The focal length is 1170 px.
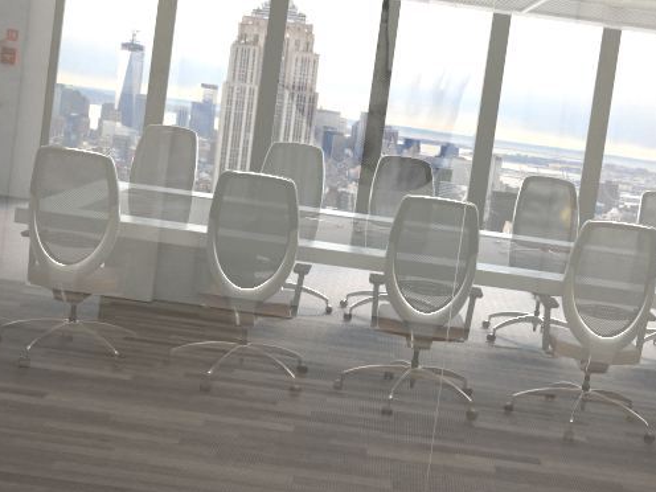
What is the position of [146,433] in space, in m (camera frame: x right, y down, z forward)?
(-0.58, 0.59, 3.82)

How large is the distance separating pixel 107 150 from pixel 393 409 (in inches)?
47.8

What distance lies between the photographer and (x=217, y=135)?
367cm

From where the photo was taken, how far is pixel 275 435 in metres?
3.79

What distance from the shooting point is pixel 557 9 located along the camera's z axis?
3549mm

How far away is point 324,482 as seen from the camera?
3.80 meters

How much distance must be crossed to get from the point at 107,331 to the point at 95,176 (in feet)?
1.61

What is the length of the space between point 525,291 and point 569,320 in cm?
17

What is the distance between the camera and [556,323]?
12.1 feet

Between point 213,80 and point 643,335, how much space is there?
1568 mm

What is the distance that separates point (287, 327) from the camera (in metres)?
3.74

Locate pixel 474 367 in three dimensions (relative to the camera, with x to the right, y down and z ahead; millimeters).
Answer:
(463, 381, 3722)

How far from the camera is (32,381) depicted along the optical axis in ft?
12.5

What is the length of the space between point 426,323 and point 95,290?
3.44 ft

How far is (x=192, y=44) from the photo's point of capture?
3.64 m

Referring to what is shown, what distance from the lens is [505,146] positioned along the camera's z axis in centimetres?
362

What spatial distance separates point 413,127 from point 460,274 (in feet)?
1.59

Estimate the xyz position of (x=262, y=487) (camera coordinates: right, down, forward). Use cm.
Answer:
(-21, 77, 382)
